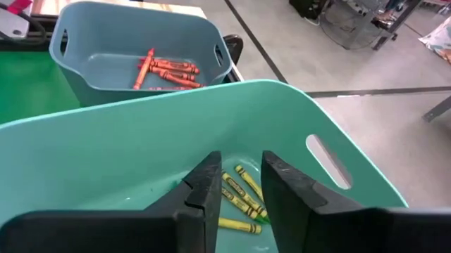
[request] How far ahead of the fingertips is the teal bin at [211, 133], measured along the gripper's pointing direction in centimeters? Round it.
[reply] 13
[request] quick check: the teal bin at [211, 133] left or right of the tool tip
[reply] left
